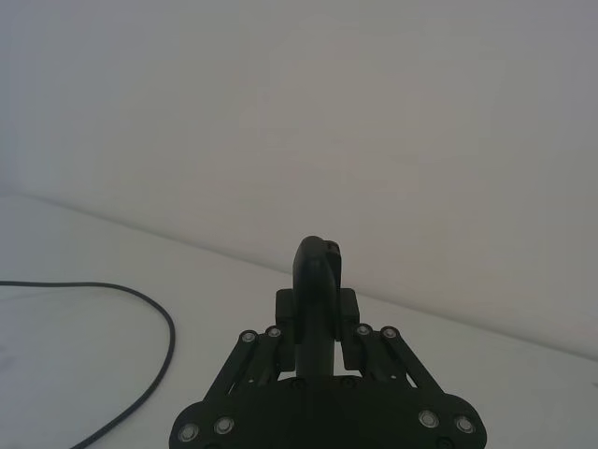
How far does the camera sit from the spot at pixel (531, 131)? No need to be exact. 13 in
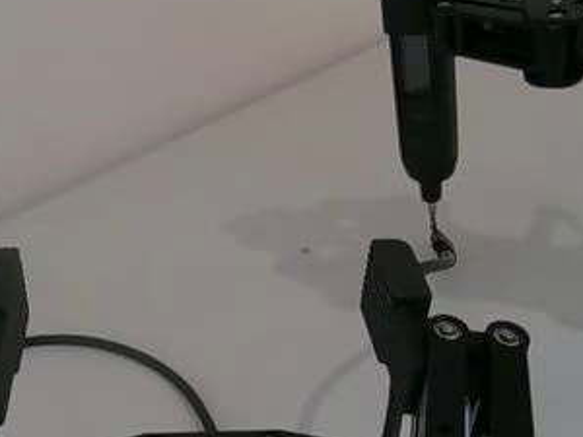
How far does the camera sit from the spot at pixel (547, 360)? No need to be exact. 13 in
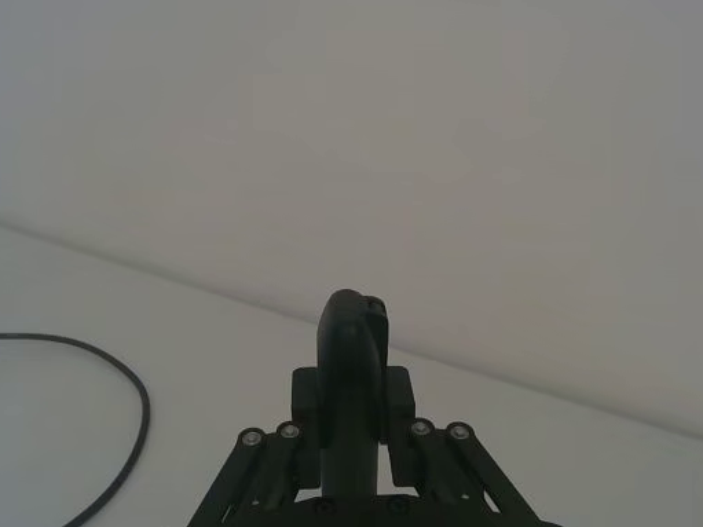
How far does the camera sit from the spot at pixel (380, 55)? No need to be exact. 15 in
